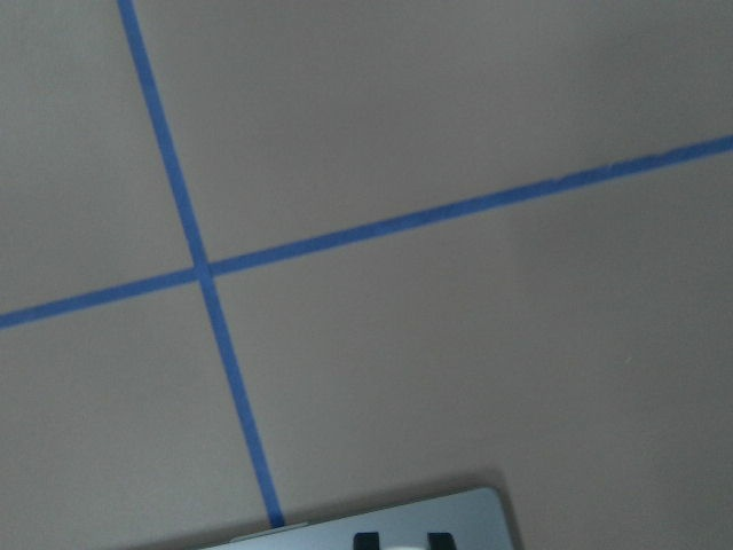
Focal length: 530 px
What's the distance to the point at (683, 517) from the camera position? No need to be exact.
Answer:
37 cm.
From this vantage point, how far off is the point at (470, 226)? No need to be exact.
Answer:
36 cm.
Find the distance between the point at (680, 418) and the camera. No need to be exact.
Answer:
36 cm.
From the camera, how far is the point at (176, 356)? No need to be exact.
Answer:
38 cm.
